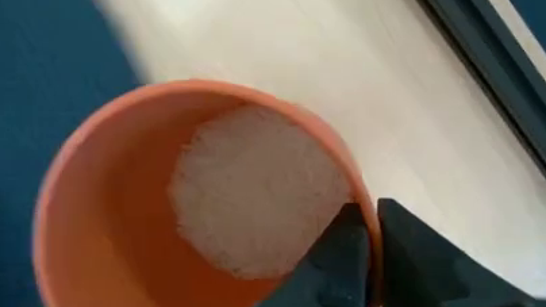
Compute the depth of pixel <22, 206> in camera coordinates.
22.4 cm
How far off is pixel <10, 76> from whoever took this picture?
21.6 cm
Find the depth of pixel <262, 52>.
21.3 cm
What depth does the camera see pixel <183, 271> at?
13.6 cm
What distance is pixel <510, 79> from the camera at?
20.3 cm
